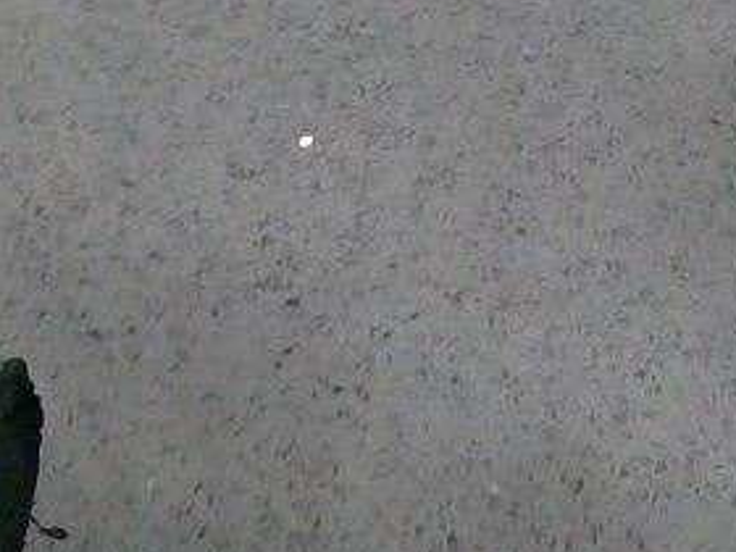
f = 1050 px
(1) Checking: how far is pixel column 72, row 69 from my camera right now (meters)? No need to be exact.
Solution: 0.31m
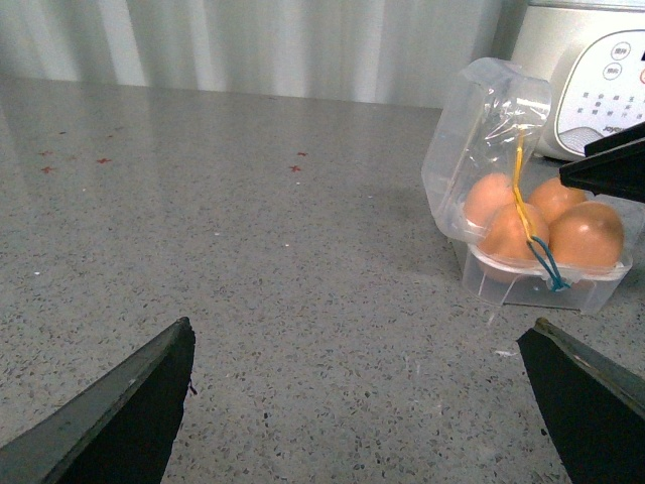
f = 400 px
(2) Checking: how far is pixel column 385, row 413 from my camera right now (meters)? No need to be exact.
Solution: 0.19m
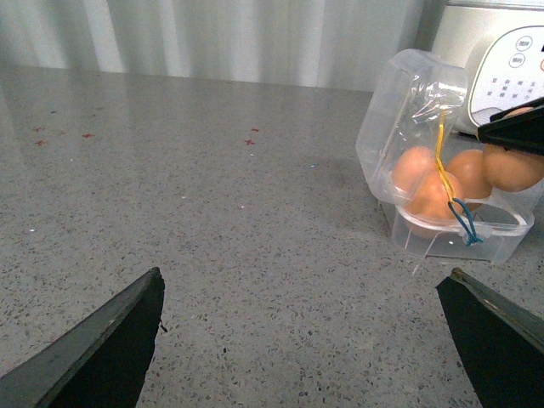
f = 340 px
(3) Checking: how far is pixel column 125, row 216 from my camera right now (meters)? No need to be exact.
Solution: 0.29m
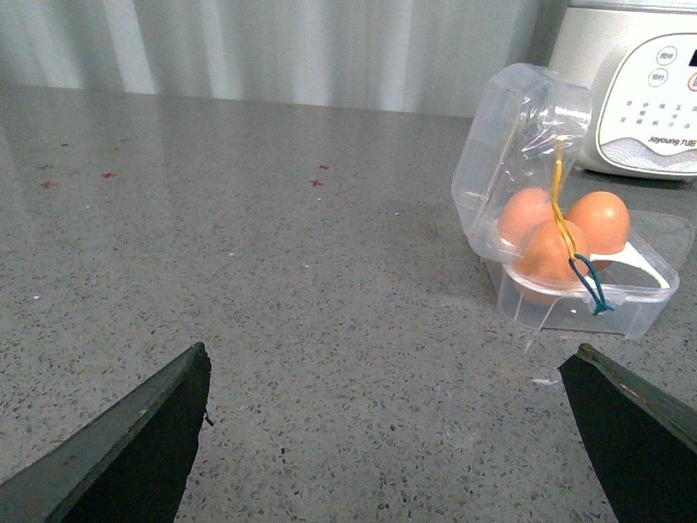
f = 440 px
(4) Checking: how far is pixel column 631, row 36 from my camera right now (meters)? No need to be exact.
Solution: 0.43m
